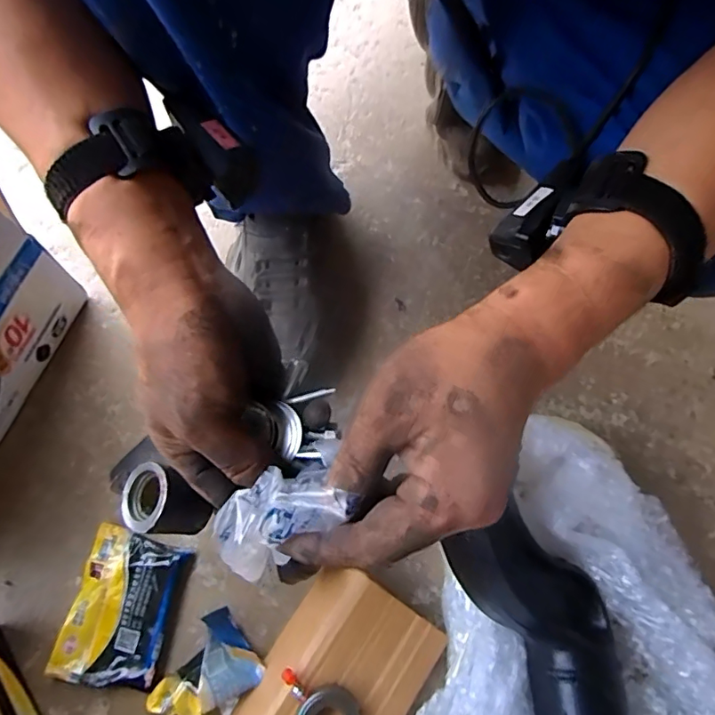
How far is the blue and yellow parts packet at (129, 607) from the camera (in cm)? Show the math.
Endpoints: (146, 538), (93, 687)
Physical size ≈ 13.3 cm
Apparent size = sqrt((146 - 93)^2 + (687 - 538)^2) = 158 px
Focal length ≈ 510 px
Depth = focal length * physical size / apparent size = 510 * 13.3 / 158 = 42.9 cm
